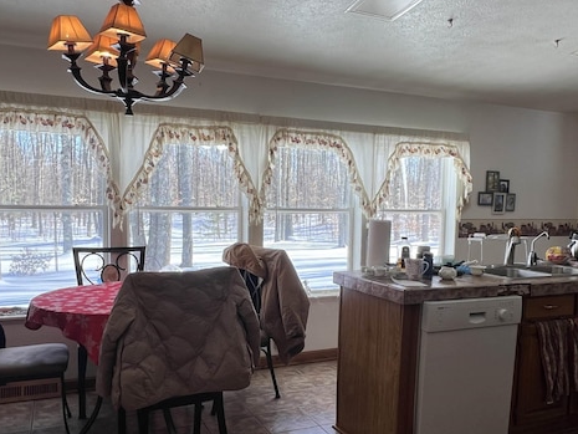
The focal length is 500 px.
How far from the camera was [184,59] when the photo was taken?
2.27 metres

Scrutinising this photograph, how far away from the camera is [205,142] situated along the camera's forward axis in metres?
3.86

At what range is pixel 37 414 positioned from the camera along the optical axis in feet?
10.3

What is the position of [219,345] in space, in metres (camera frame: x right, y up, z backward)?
(-0.32, -0.59, -2.33)

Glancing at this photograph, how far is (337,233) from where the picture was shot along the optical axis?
4.40m

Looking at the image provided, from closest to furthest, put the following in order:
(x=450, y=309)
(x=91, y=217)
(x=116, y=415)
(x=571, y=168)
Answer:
(x=450, y=309) < (x=116, y=415) < (x=91, y=217) < (x=571, y=168)

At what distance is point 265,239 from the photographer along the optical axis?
413cm

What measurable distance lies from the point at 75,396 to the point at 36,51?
7.64ft

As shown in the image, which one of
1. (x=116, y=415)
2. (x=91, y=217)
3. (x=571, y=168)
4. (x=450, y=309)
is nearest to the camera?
(x=450, y=309)

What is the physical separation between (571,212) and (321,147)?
3.06 m

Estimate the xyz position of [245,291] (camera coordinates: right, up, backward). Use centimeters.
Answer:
(-20, -36, -240)

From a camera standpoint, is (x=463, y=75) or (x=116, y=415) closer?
(x=116, y=415)

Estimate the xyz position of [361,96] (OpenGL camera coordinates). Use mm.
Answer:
(628, 1038, -4379)

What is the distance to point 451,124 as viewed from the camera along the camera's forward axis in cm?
472

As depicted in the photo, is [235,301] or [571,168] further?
[571,168]

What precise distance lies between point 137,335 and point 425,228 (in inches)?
127

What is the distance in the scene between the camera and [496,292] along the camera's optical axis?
245 centimetres

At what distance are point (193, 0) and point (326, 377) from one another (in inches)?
107

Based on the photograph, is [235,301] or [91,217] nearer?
[235,301]

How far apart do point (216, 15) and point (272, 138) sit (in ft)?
3.72

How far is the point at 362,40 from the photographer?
3.45 metres

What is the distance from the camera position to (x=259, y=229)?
4055mm

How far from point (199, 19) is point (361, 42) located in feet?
3.56
